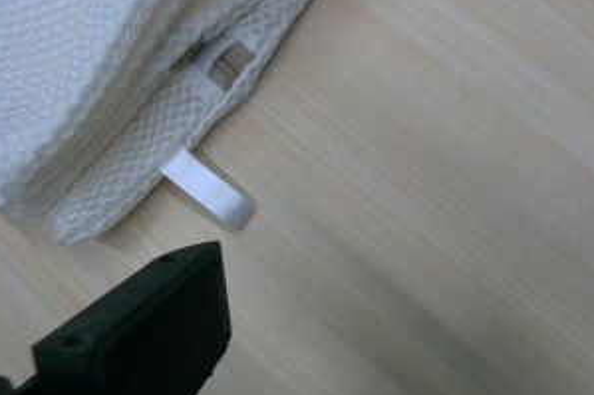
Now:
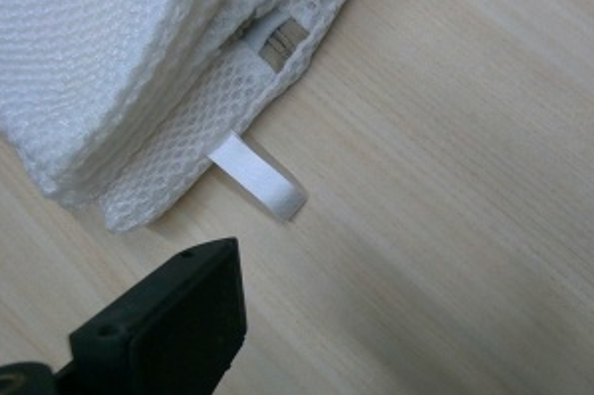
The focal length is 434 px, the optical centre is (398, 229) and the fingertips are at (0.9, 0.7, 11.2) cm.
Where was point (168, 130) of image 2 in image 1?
[119, 145]
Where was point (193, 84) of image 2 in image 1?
[144, 102]
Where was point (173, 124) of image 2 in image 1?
[125, 139]
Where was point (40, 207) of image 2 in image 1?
out of view
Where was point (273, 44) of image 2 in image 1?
[221, 66]
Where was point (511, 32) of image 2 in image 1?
[440, 56]
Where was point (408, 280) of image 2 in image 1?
[352, 282]
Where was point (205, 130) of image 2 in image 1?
[156, 145]
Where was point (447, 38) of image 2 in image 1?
[383, 61]
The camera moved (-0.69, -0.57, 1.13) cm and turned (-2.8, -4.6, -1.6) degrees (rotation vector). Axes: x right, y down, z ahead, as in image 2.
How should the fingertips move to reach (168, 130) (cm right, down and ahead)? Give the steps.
Match in image 1: (119, 145)
Lens distortion: small
Without the rotation = (119, 145) rotated by (2.8, 4.6, 1.6) degrees = (166, 120)
Parallax in y = 120 - 130 = -10 px
Pixels from centre = 120 - 229 = -109 px
Depth = (focal length * move down - pixels from centre * move ahead) / parallax = (434 * (-0.57) - (-109) * 1.13) / (-10) = (-247.38 - (-123.17)) / (-10) = -124.21 / (-10) = 12.4 cm
Right of the camera = (x - centre x) * depth / focal length = (168 - 398) * 12.4 / 434 = -6.6 cm
Down from the camera = (y - centre y) * depth / focal length = (130 - 229) * 12.4 / 434 = -2.8 cm
Offset = (right, down, depth) - fingertips = (-6.6, -2.8, 12.4) - (0.9, 0.7, 11.2) = (-7.5, -3.5, 1.2) cm
Is that point where the fingertips would close? no
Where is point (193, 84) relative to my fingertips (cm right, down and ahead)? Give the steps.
Match in image 1: (144, 102)
Lens distortion: small
Without the rotation = (144, 102) rotated by (2.8, 4.6, 1.6) degrees = (189, 78)
Parallax in y = 78 - 84 = -6 px, too small to triangulate
Depth ~ 13.0 cm
Right of the camera = (x - centre x) * depth / focal length = (193 - 398) * 13.0 / 434 = -6.1 cm
Down from the camera = (y - centre y) * depth / focal length = (84 - 229) * 13.0 / 434 = -4.3 cm
Offset = (right, down, depth) - fingertips = (-6.1, -4.3, 13.0) - (0.9, 0.7, 11.2) = (-7.0, -5.0, 1.8) cm
Is that point where the fingertips would close? no
